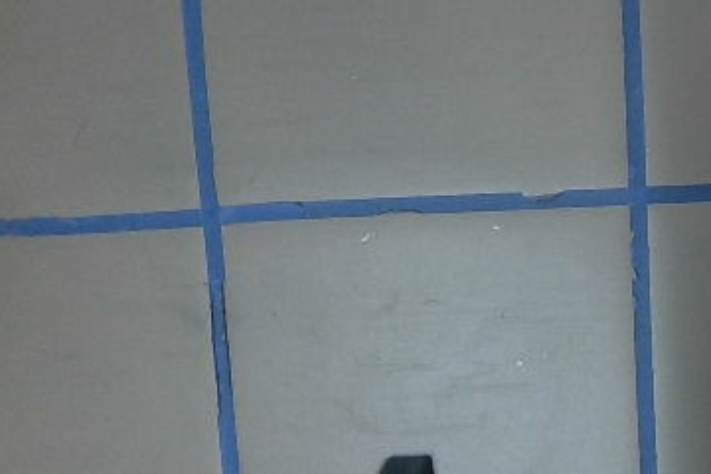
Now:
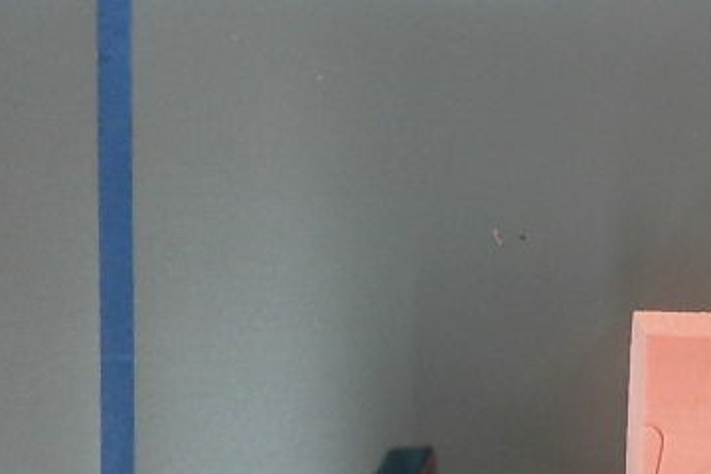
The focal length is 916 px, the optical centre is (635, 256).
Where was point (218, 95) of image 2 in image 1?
out of view
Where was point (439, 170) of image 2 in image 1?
out of view
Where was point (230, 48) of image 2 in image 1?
out of view
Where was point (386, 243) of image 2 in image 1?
out of view
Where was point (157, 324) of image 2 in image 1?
out of view
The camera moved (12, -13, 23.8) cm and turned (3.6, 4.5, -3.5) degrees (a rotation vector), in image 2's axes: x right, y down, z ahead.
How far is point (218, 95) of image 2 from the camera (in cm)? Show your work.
Match in image 1: out of view, so can't triangulate
Estimated depth ≈ 27.3 cm
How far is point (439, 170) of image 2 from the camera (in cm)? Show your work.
Match in image 1: out of view, so can't triangulate
Estimated depth ≈ 27.7 cm
